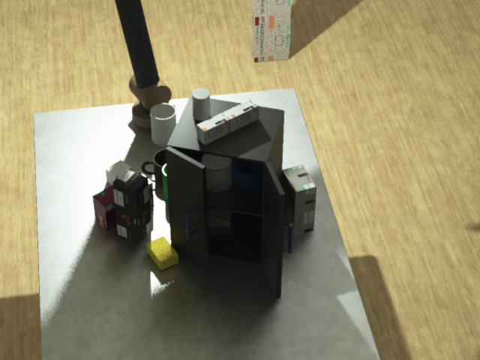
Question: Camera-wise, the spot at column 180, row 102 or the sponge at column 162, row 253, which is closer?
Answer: the sponge at column 162, row 253

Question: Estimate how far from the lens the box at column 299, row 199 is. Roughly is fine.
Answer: about 10 ft

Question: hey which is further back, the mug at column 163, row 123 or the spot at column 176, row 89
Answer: the spot at column 176, row 89

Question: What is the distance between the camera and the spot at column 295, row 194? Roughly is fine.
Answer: about 10 ft

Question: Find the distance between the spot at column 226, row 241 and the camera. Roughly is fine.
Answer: about 10 ft

